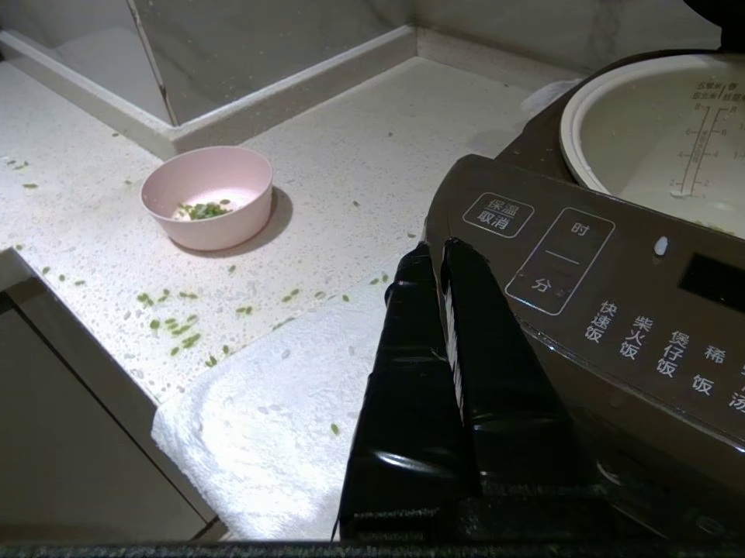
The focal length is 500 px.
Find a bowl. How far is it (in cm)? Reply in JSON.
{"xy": [219, 175], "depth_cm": 50.4}
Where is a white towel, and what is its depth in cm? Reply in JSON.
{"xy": [243, 432], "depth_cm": 32.5}
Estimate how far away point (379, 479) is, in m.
0.072
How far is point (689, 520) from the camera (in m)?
0.138
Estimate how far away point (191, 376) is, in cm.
36.3
